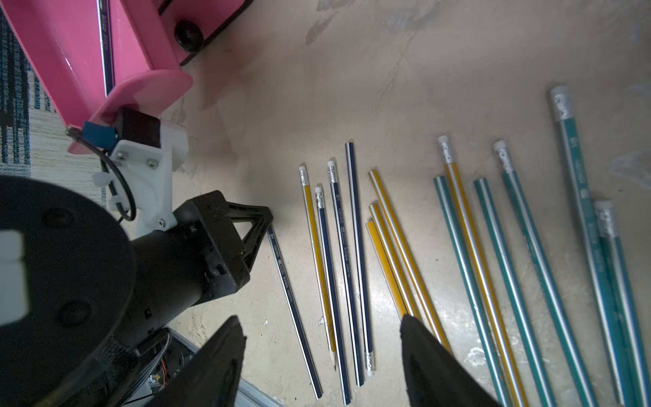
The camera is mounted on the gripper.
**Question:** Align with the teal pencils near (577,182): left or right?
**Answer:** For alignment with the teal pencils near (577,182), the direction of travel is right.

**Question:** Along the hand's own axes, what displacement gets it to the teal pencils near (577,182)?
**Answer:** The hand-frame displacement from the fingertips to the teal pencils near (577,182) is 0.142 m right, 0.040 m up and 0.057 m forward.

